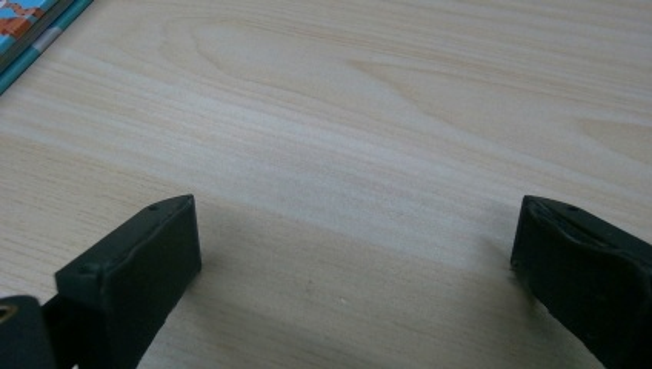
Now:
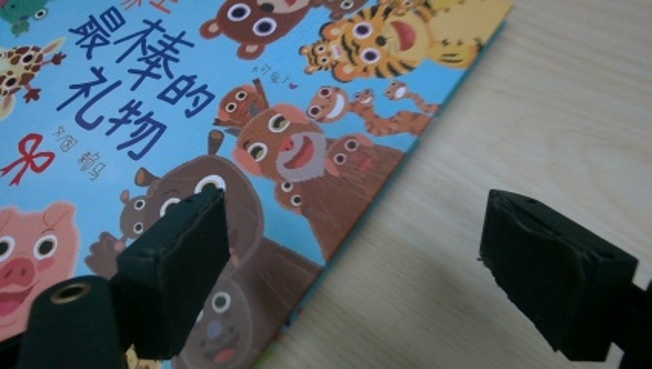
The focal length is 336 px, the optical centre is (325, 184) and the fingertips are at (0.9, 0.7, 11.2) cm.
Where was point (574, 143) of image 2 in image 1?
[184, 26]
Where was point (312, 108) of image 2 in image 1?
out of view
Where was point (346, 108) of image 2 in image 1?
out of view
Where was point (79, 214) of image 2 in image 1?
out of view
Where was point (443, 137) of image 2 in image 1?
[66, 43]
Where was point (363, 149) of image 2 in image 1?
out of view
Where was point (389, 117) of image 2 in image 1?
out of view
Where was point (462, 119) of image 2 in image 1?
[87, 27]
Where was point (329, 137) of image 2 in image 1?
out of view
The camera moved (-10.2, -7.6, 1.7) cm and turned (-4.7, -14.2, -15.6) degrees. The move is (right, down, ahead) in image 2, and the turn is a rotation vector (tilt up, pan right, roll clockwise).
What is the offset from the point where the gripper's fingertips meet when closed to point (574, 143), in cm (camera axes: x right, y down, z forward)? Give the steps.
Same point in image 1: (184, 26)
Lens distortion: small
With the camera's turn undone = (184, 26) rotated by (4.7, 14.2, 15.6) degrees = (319, -20)
Disparity in x = 319 - 574 = -255 px
Pixels from centre = 319 - 325 = -6 px
Depth = (focal length × move right - pixels from centre × move ahead) / disparity = (336 × (-10.2) - (-6) × 1.7) / (-255) = (-3427.2 - (-10.2)) / (-255) = -3417 / (-255) = 13.4 cm
Right of the camera ≈ 10.1 cm
Down from the camera ≈ -1.6 cm
From the fingertips = (right, down, depth) - fingertips = (10.1, -1.6, 13.4) - (0.9, 0.7, 11.2) = (9.2, -2.3, 2.2) cm
If I closed now, would that point be between the fingertips? no
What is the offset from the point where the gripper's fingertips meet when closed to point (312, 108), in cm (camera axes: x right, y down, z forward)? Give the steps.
Same point in image 1: out of view, so can't triangulate
Estimated depth ≈ 14.1 cm
Right of the camera = (x - centre x) × depth / focal length = (312 - 325) × 14.1 / 336 = -0.5 cm
Down from the camera = (y - centre y) × depth / focal length = (108 - 184) × 14.1 / 336 = -3.2 cm
From the fingertips = (right, down, depth) - fingertips = (-0.5, -3.2, 14.1) - (0.9, 0.7, 11.2) = (-1.4, -3.9, 2.9) cm
If I closed now, would that point be between the fingertips? no
